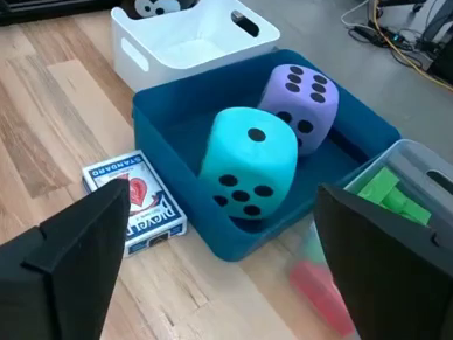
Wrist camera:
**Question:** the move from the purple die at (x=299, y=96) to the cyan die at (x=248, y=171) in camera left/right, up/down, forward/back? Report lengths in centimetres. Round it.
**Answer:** left: 7, down: 7, back: 7

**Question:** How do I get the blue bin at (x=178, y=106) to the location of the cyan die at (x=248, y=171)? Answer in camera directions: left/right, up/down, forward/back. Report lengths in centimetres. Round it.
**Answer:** right: 6, down: 6, back: 11

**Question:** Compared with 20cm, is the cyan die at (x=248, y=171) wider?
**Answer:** No

